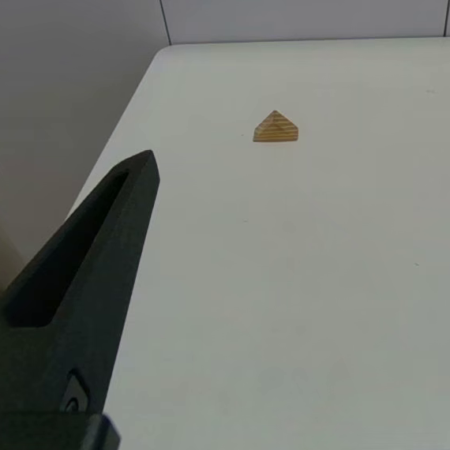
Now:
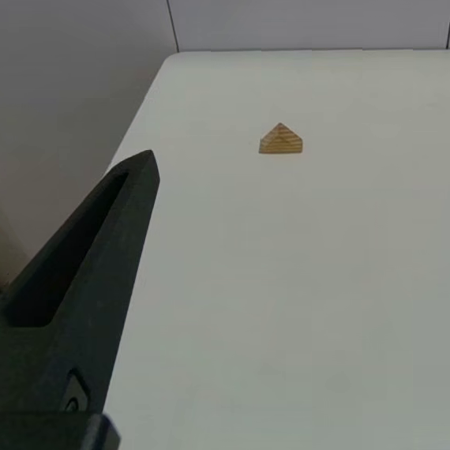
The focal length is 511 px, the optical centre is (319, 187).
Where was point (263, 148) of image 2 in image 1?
[257, 137]
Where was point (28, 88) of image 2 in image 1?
[17, 85]
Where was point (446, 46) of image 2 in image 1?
[443, 33]
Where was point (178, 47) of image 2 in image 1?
[170, 40]
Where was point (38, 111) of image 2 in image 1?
[28, 109]
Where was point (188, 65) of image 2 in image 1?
[181, 58]
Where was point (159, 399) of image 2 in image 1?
[149, 392]
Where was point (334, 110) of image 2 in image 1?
[330, 98]
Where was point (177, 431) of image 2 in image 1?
[168, 426]
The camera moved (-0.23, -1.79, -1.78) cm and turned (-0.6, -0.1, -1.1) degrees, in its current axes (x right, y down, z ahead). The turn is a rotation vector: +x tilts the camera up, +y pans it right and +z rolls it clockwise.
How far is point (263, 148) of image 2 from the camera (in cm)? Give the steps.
Same point in image 1: (257, 137)
Lens distortion: small
Without the rotation = (257, 137) rotated by (0.6, 0.1, 1.1) degrees = (259, 130)
Shift in y = 130 - 148 = -18 px
Pixels from centre = 130 - 187 = -57 px
Depth = (focal length * move down - pixels from centre * move ahead) / shift = (511 * (-1.79) - (-57) * (-1.78)) / (-18) = (-914.69 - 101.46) / (-18) = -1016.15 / (-18) = 56.5 cm
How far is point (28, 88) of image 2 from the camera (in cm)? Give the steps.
Same point in image 1: (17, 85)
Lens distortion: small
Without the rotation = (17, 85) rotated by (0.6, 0.1, 1.1) degrees = (20, 74)
Shift in y = 74 - 88 = -14 px
Pixels from centre = 74 - 187 = -113 px
Depth = (focal length * move down - pixels from centre * move ahead) / shift = (511 * (-1.79) - (-113) * (-1.78)) / (-14) = (-914.69 - 201.14) / (-14) = -1115.83 / (-14) = 79.7 cm
